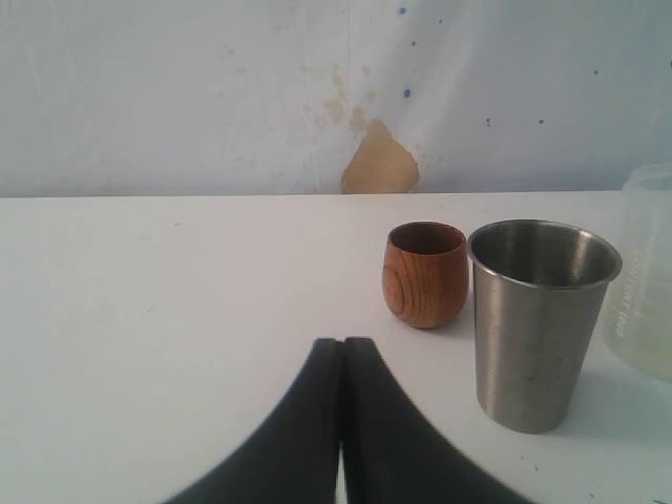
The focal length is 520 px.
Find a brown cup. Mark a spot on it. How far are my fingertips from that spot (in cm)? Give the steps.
Where the fingertips would meet: at (341, 366), depth ≈ 12.0 cm
Brown cup: at (425, 273), depth ≈ 40.6 cm
Forward = object depth - fingertip depth = 40.6 - 12.0 = 28.6 cm
Right of the fingertips ≈ 7.0 cm
Down from the fingertips ≈ 0.3 cm
Distance = √(forward² + right² + down²) = √(28.6² + 7.0² + 0.3²) = 29.4 cm
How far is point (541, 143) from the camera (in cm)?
71.3
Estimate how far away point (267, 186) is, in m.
0.76
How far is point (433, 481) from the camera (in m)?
0.06
